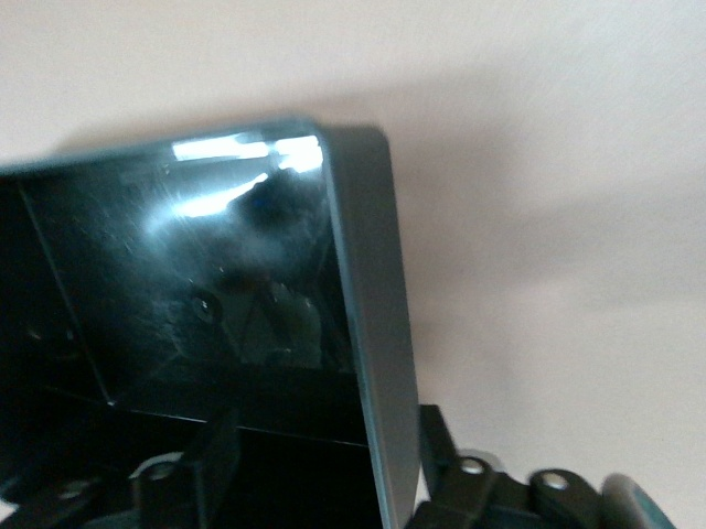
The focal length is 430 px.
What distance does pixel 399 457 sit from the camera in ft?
0.603

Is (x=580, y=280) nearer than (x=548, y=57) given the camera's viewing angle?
No

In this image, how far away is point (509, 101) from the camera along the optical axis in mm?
201

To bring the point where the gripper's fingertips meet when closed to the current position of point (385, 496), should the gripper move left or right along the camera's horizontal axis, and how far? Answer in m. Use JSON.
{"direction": "right", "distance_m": 0.022}

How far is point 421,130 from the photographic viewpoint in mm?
219

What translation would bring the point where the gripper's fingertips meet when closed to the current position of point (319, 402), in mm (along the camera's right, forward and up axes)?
(-14, 123, -32)

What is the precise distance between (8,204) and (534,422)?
0.387 m

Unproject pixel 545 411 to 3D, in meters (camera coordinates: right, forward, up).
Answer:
(0.114, 0.255, -0.088)

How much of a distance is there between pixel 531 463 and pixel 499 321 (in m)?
0.103

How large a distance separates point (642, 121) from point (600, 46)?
38 mm

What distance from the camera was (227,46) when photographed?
0.236 m

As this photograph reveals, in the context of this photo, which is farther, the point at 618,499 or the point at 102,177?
the point at 102,177

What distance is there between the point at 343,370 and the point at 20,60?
30.5cm

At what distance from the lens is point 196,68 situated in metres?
0.247

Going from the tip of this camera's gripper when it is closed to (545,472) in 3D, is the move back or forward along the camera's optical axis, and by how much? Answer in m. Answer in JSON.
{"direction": "back", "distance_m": 0.057}

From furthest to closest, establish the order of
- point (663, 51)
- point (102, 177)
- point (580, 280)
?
point (102, 177), point (580, 280), point (663, 51)

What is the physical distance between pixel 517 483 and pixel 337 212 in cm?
8.9

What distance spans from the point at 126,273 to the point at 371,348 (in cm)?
24.0

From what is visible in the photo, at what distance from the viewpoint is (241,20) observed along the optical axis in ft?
0.749

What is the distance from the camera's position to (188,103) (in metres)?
0.257

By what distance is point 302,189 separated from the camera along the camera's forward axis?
23.3 cm

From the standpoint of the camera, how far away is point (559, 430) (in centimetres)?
25.7

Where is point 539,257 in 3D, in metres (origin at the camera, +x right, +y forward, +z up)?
(0.097, 0.223, 0.005)

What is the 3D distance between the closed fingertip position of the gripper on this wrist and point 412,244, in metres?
0.116

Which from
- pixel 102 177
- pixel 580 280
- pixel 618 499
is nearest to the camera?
pixel 618 499

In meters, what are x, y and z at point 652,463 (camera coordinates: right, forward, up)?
(0.171, 0.244, -0.114)

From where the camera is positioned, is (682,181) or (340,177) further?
(682,181)
